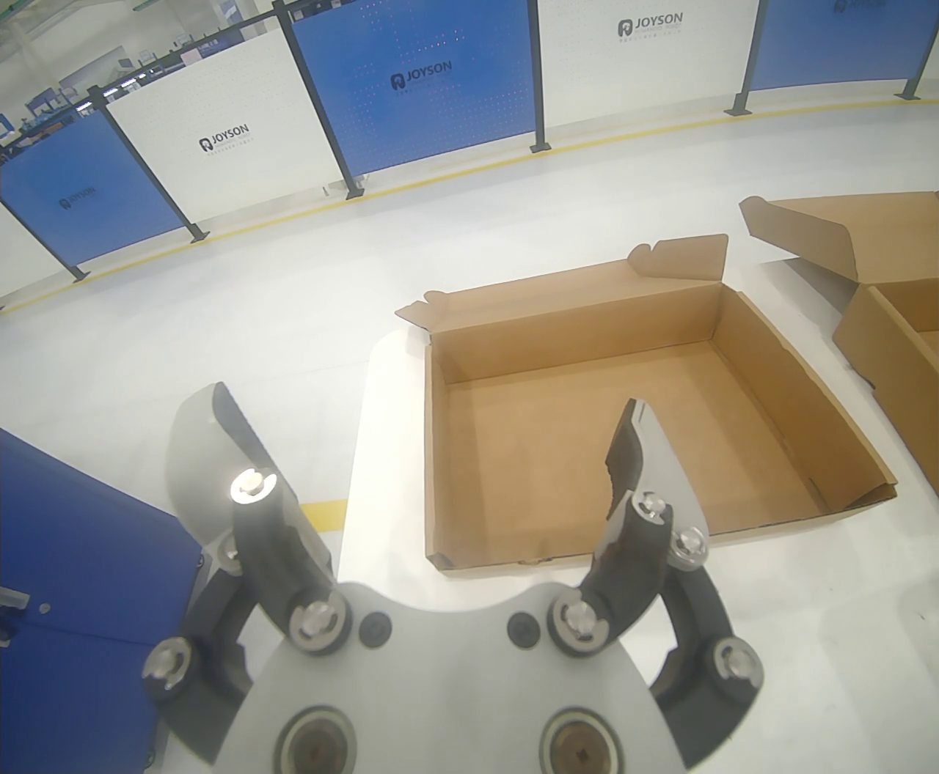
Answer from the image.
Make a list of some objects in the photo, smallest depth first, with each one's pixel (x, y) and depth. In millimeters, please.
- open cardboard box: [530, 382], 396 mm
- white partition panel: [601, 58], 2254 mm
- blue partition panel: [397, 82], 2345 mm
- white partition panel: [236, 127], 2529 mm

